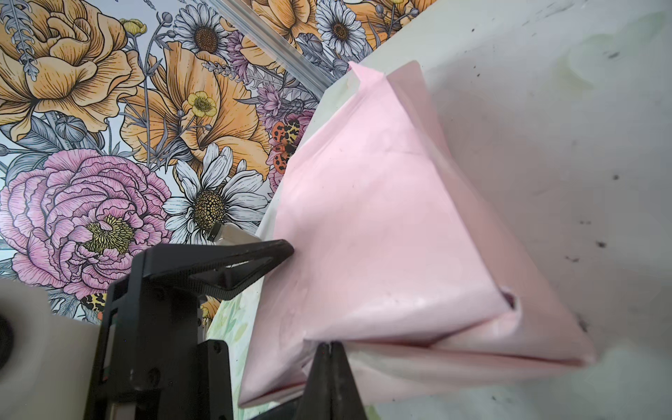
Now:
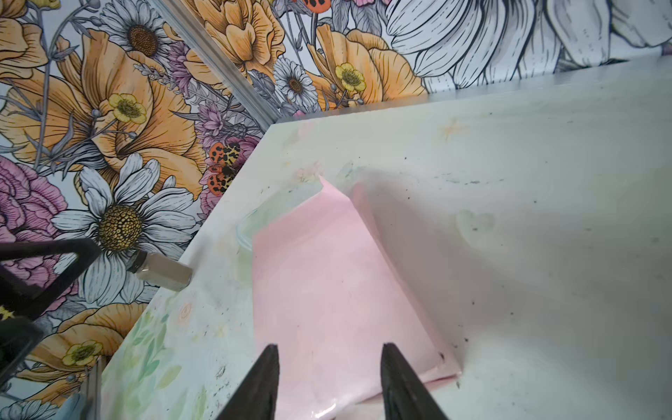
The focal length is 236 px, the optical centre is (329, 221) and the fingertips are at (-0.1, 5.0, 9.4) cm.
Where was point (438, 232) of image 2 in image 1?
[539, 95]
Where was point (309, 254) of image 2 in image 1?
[337, 159]
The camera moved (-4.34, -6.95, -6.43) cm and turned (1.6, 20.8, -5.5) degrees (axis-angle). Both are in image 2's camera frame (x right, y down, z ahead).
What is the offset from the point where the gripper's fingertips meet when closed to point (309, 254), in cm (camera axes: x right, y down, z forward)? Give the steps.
Match in image 1: (337, 159)
Lens distortion: small
Corrected for the turn = (337, 159) rotated by (-1.6, -20.8, 5.5) degrees = (255, 160)
Parallax in y = 160 - 254 = -94 px
Pixels from centre = 160 - 221 = -61 px
Depth = (focal length × move down - pixels from centre × move ahead) / parallax = (236 × (-6.95) - (-61) × (-6.43)) / (-94) = (-1640.2 - 392.23) / (-94) = -2032.43 / (-94) = 21.6 cm
Right of the camera ≈ -1.8 cm
Down from the camera ≈ 2.8 cm
From the fingertips = (right, down, depth) - fingertips = (-1.8, 2.8, 21.6) - (-0.1, 5.0, 9.4) = (-1.7, -2.2, 12.2) cm
Is that point where the fingertips would close? no
